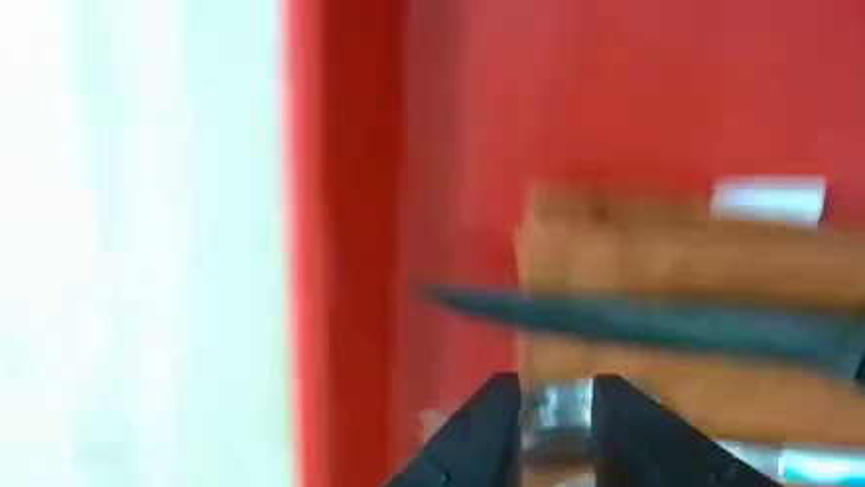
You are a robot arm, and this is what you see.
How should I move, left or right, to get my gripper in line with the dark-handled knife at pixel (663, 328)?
right
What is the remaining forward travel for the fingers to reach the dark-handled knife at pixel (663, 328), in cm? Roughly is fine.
4
